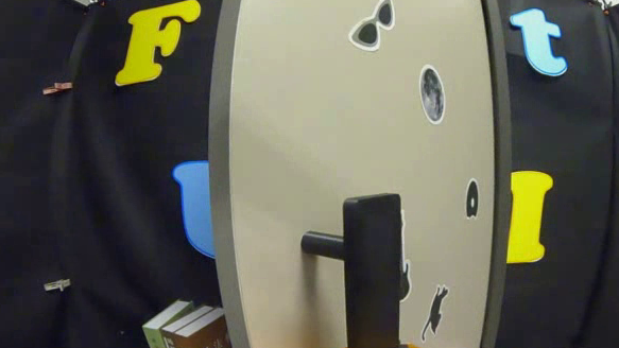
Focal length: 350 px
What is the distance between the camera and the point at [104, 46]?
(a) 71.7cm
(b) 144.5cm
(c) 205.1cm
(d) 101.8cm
d
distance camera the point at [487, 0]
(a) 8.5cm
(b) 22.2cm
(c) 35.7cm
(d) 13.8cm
c
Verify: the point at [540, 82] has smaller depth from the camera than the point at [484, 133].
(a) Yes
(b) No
b
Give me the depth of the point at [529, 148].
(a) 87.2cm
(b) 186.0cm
a
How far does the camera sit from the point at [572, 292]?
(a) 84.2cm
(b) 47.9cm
a
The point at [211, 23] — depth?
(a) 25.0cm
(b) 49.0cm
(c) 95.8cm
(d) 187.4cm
c
